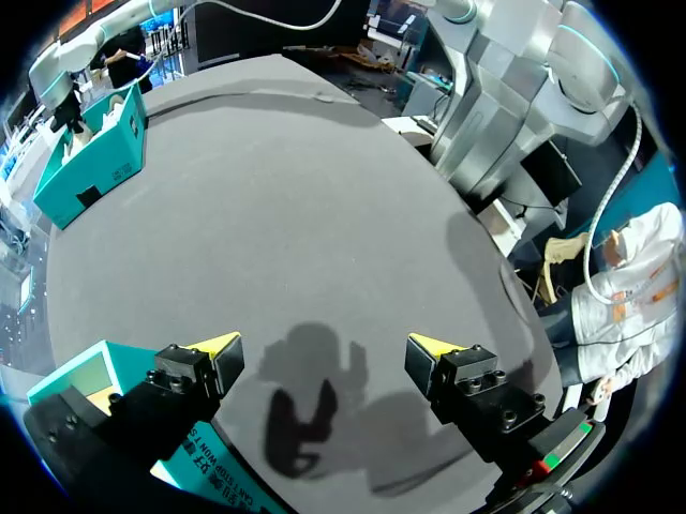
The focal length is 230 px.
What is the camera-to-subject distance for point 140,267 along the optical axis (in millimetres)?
265

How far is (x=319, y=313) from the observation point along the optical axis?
29.5cm

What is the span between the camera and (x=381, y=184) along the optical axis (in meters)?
0.416

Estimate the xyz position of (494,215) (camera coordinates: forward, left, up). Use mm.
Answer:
(792, -683, 175)

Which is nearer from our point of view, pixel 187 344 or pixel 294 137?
pixel 187 344

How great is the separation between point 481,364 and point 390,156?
1.582 feet

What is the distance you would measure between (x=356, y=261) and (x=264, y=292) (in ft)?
0.462

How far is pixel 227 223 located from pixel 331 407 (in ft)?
1.005

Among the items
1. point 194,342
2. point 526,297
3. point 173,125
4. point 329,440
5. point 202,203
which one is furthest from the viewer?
point 173,125

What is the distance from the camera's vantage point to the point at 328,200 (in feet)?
1.237

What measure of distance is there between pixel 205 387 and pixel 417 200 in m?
0.440

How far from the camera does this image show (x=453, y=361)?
0.068m

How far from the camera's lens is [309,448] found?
0.697 feet

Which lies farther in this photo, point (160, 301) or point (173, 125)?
point (173, 125)

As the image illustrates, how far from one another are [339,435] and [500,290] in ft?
1.279

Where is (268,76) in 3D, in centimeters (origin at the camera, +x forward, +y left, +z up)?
(58.1, 23.5, 62.9)

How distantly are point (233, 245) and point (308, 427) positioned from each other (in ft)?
0.902

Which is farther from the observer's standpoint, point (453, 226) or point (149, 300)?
point (453, 226)

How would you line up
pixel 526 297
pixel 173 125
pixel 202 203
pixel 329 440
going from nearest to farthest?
pixel 329 440 → pixel 202 203 → pixel 526 297 → pixel 173 125

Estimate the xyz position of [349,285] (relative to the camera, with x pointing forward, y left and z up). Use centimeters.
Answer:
(32.0, -2.0, -4.1)

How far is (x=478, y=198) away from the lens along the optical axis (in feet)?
2.547

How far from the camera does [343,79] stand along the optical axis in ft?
7.157

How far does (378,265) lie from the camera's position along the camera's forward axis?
34.1 centimetres
